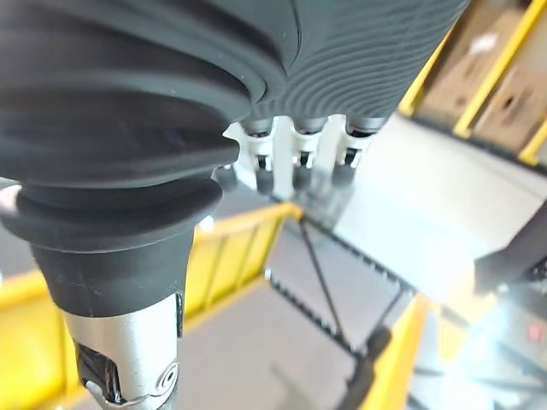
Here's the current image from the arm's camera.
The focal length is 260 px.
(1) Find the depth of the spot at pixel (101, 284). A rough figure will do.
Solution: 68 mm
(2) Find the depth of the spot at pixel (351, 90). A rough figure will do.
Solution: 83 mm
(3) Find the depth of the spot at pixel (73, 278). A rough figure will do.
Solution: 67 mm
